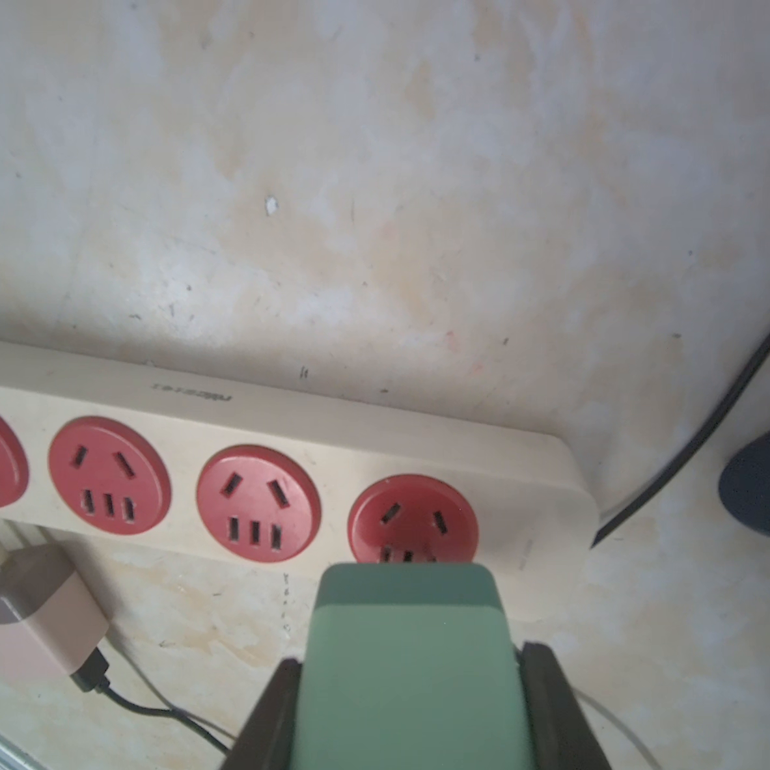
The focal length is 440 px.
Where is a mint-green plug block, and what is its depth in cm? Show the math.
Pixel: (412, 706)
Endpoints: (302, 672), (518, 672)
Apparent size = 518 - 302 = 216 px
True size ~ 3.8 cm
Distance from the camera = focal length * true size / apparent size = 440 * 3.8 / 216 = 7.7 cm
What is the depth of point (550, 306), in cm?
12.4
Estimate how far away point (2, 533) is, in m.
0.189
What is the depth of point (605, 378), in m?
0.129
